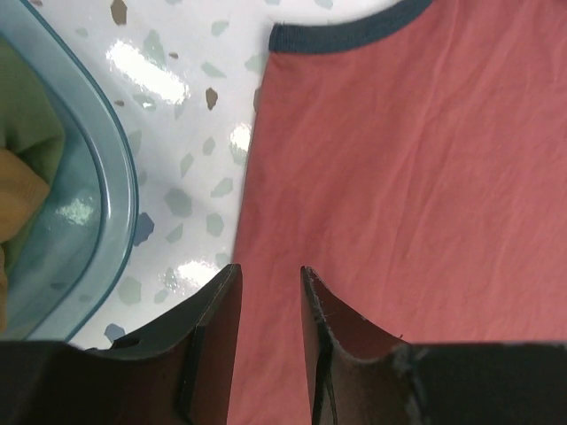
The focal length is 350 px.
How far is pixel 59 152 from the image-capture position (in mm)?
181

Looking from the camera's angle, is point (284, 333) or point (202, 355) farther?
point (284, 333)

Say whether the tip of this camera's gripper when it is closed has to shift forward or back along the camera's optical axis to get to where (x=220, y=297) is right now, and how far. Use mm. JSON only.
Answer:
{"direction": "back", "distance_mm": 46}

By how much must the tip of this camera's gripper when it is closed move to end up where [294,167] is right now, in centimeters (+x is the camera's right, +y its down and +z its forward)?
(1.2, -5.6, 8.4)

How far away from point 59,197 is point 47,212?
0.012 metres

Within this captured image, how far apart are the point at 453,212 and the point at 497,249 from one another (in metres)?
0.060

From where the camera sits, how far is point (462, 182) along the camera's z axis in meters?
0.269

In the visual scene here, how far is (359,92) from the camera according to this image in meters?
0.233

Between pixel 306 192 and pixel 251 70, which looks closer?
pixel 251 70

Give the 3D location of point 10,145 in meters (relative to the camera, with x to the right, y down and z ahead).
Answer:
(-0.129, -0.032, 0.158)

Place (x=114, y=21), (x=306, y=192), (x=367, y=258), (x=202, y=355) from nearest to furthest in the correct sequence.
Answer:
(x=202, y=355) < (x=114, y=21) < (x=306, y=192) < (x=367, y=258)

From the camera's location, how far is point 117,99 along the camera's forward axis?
0.197m

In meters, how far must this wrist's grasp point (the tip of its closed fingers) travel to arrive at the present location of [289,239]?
0.094

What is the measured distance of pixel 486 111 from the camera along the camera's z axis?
262 millimetres

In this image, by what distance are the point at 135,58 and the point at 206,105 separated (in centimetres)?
4.6

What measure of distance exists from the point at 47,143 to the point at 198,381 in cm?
16.1

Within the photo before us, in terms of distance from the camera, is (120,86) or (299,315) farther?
(299,315)

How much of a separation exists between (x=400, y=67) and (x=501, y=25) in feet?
0.291

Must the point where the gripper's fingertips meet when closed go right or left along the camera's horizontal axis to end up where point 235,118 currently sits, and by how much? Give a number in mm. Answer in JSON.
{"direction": "left", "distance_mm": 26}

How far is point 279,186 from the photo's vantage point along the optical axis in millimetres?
232

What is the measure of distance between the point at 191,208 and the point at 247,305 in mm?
79

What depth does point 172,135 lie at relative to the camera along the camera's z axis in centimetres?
20.8

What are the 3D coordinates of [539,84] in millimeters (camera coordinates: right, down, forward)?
(198, -103, 269)

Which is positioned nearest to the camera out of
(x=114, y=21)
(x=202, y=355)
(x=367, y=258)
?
(x=202, y=355)

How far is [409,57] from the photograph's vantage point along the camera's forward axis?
23.7 centimetres

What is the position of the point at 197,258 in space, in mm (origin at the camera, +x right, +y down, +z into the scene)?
(-61, 29, 228)

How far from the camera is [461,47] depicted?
245 millimetres
